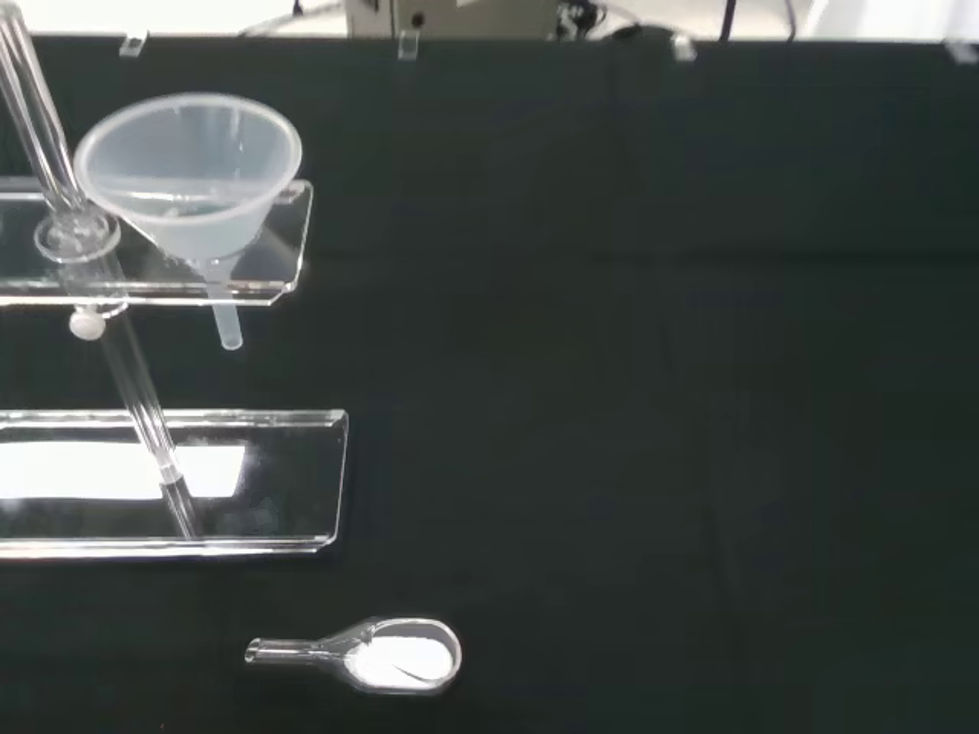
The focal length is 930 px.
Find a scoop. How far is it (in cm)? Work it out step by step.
Pixel: (384, 656)
Opposite edges: (245, 656), (462, 656)
Size in the image = 462 - 245 = 217 px
Actual size ≈ 10.9 cm
Distance from the camera = focal length * actual size / size in the image = 930 * 10.9 / 217 = 46.7 cm
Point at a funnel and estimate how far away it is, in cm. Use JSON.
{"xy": [188, 158], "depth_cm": 41.2}
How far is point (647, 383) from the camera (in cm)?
61.1
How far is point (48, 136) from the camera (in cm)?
37.8
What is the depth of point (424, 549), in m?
0.520
